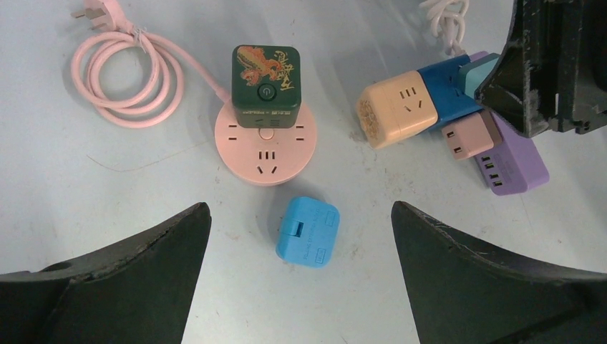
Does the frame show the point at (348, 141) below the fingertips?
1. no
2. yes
1.
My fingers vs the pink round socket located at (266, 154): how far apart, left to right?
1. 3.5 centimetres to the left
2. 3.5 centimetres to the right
1.
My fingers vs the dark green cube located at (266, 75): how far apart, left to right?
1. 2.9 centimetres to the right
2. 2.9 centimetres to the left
2.
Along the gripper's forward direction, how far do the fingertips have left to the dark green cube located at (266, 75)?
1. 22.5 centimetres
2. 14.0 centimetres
2.
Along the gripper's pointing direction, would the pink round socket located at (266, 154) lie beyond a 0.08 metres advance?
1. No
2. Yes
2.
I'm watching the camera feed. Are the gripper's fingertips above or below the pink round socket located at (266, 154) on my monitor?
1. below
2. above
1.
